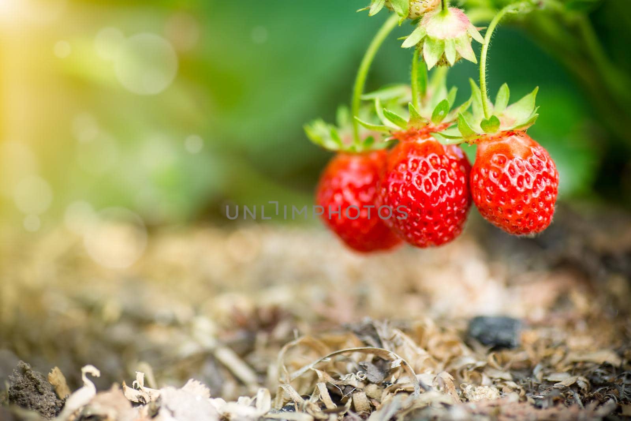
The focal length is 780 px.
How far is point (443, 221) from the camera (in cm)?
21.3
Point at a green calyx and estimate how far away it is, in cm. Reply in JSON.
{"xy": [410, 111], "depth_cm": 20.4}
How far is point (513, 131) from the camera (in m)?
0.204
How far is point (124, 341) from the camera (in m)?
0.264
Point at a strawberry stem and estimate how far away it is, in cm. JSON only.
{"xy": [367, 67], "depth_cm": 22.1}
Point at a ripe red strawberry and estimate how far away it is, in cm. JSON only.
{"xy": [426, 189], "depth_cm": 20.9}
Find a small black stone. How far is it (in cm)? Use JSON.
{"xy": [495, 331], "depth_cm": 22.9}
